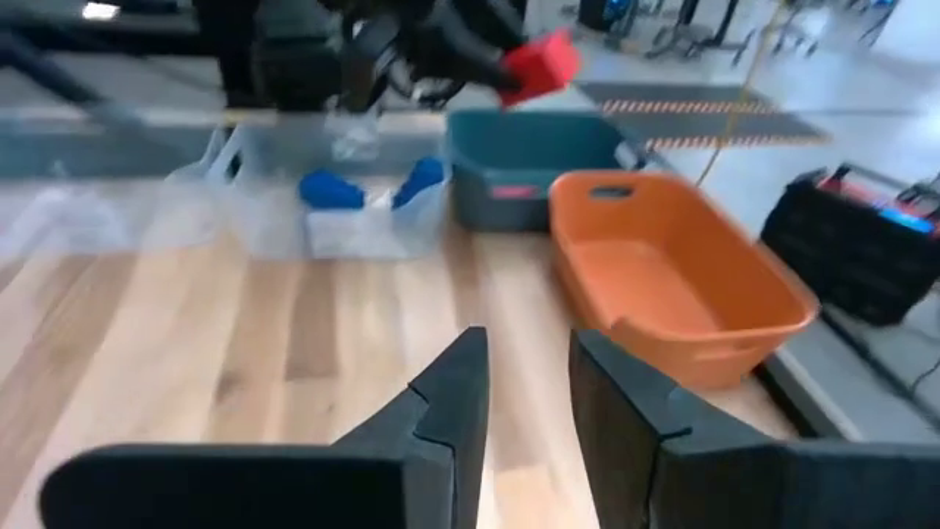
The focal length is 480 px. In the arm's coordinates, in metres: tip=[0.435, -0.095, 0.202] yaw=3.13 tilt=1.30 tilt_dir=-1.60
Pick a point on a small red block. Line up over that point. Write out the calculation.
Small red block: pixel (544, 63)
Spot straight below the gripper: below the image
Offset right in the image ≈ 0.029 m
Offset up in the image ≈ 0.259 m
Image right, in the arm's axes = (cos(yaw), sin(yaw)) = (cos(3.13), sin(3.13)) = (-1.000, 0.012)
Image up, in the arm's axes = (-sin(yaw), cos(yaw)) = (-0.012, -1.000)
Move = offset right × image right + offset up × image up = 0.029 × (-1.000, 0.012) + 0.259 × (-0.012, -1.000) = (-0.032, -0.259) m
New position = tip + move = (0.435, -0.095) + (-0.032, -0.259) = (0.403, -0.354) m
Length of the move = √((-0.032)² + (-0.259)²) = 0.261 m
Lined up before moving (within 0.02 m)? 0.261 ≥ 0.02, so no
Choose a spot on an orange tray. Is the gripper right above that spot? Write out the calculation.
Orange tray: pixel (677, 287)
Spot straight below the gripper: below the image
Offset right in the image ≈ 0.193 m
Offset up in the image ≈ 0.280 m
Image right, in the arm's axes = (cos(yaw), sin(yaw)) = (cos(3.13), sin(3.13)) = (-1.000, 0.012)
Image up, in the arm's axes = (-sin(yaw), cos(yaw)) = (-0.012, -1.000)
Move = offset right × image right + offset up × image up = 0.193 × (-1.000, 0.012) + 0.280 × (-0.012, -1.000) = (-0.196, -0.278) m
New position = tip + move = (0.435, -0.095) + (-0.196, -0.278) = (0.239, -0.373) m
Length of the move = √((-0.196)² + (-0.278)²) = 0.340 m
Lined up (within 0.02 m)? 0.340 ≥ 0.02, so no
